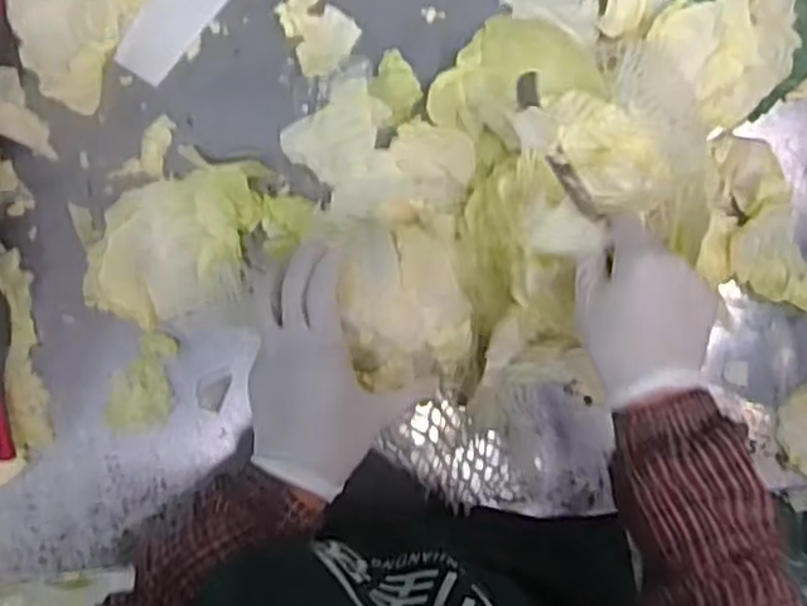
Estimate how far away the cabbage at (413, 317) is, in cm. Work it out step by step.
Edges: (378, 222), (378, 392)
Real span ≈ 11.0 cm
Apparent span = 392 - 222 = 170 px
Focal length ≈ 840 px
Depth = focal length * real span / apparent span = 840 * 11.0 / 170 = 54.4 cm
